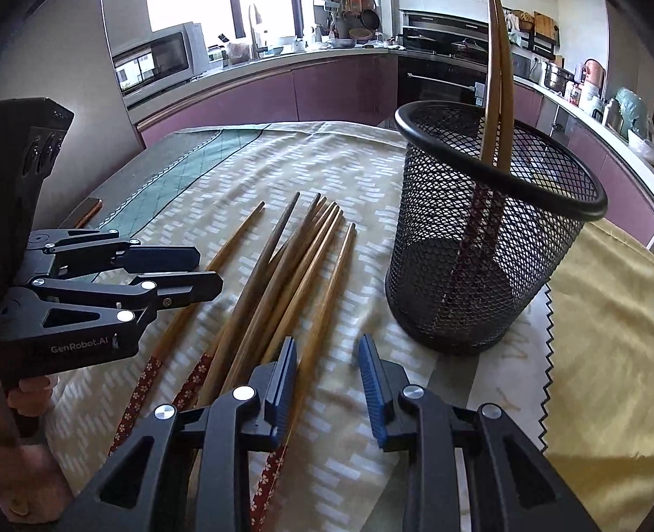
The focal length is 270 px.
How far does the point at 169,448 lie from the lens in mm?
47

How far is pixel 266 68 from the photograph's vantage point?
80.1 cm

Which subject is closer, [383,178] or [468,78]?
[383,178]

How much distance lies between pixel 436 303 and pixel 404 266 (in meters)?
0.02

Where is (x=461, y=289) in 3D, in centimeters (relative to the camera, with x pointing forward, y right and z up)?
(9.2, 5.2, -0.9)

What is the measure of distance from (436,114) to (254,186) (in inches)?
7.11

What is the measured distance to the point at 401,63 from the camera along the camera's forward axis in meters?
1.68

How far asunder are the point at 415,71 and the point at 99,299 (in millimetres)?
2455

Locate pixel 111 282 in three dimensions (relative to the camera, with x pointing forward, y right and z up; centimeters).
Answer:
(16.9, -18.3, -1.2)

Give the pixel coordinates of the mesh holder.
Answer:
(488,240)

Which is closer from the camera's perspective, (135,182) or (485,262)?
(485,262)

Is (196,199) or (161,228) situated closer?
(161,228)

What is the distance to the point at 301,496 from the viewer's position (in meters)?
0.08

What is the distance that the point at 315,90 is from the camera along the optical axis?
1137mm

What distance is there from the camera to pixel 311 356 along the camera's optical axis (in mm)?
123

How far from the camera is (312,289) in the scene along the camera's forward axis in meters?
0.15

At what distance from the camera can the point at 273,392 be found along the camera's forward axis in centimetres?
7.6

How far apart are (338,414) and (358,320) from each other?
0.05m
